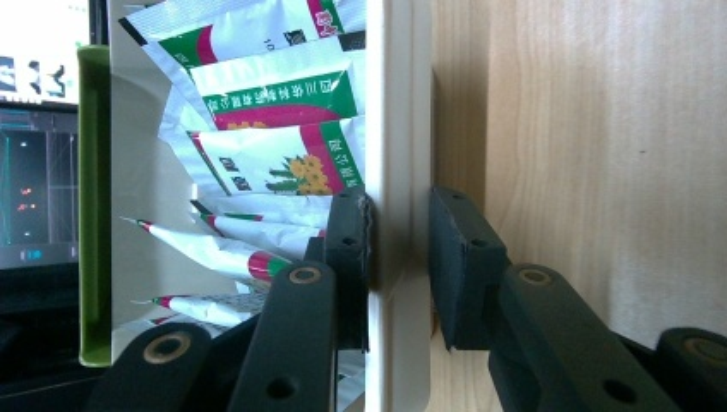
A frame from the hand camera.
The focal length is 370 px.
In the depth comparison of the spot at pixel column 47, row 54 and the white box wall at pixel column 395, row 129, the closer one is the white box wall at pixel column 395, row 129.
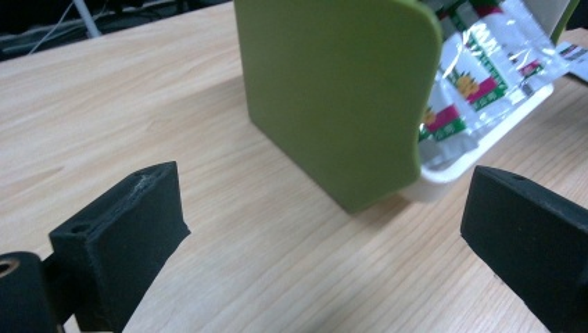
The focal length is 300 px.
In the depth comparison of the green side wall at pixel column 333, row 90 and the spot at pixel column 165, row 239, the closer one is the spot at pixel column 165, row 239.
